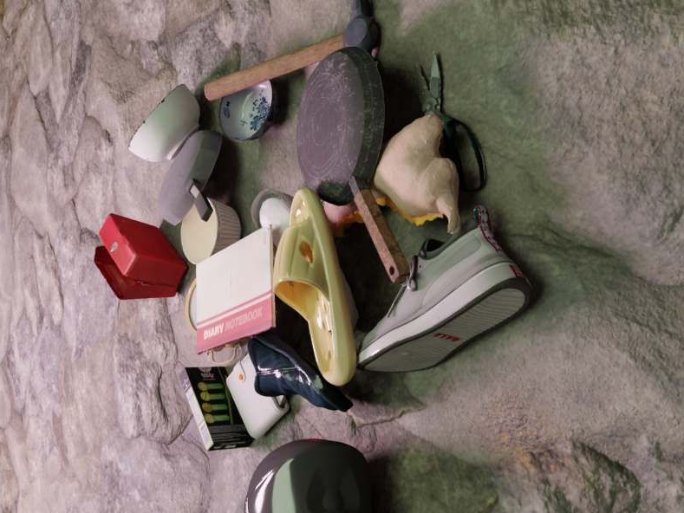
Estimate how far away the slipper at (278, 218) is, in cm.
113.2
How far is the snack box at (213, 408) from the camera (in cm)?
132.1
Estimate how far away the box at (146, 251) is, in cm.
150.5
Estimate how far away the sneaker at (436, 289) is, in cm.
94.9
